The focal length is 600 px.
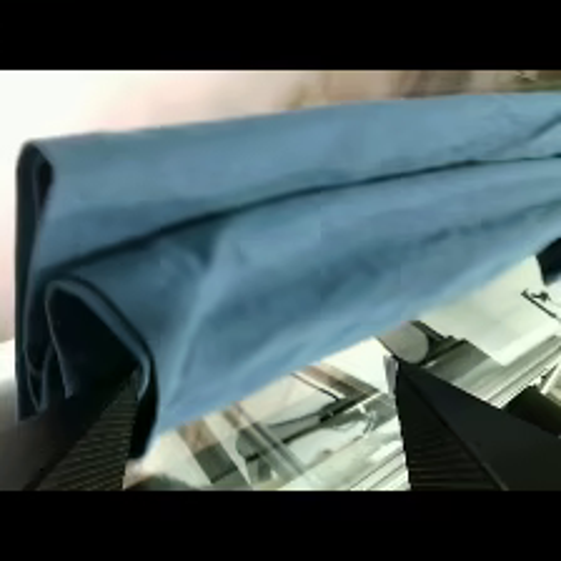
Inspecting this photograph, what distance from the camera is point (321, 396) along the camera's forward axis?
486mm

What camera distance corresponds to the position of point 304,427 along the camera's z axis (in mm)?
496

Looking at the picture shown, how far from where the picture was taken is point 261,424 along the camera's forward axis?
0.451m

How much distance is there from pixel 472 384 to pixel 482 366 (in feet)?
0.084

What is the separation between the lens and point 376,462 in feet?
2.011

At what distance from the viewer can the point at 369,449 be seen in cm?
58.7

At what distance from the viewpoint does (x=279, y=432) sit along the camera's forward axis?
0.473 m

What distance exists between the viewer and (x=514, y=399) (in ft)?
2.540

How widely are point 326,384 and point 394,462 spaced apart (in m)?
0.206

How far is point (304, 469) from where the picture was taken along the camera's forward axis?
0.516m

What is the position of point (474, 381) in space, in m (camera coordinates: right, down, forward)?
(0.244, 0.106, 0.690)

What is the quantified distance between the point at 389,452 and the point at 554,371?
414 mm

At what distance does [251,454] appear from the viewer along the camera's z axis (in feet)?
1.520

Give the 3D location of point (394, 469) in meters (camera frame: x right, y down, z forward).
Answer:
(0.141, 0.191, 0.640)

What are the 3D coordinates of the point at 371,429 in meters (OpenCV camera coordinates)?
(0.104, 0.132, 0.566)
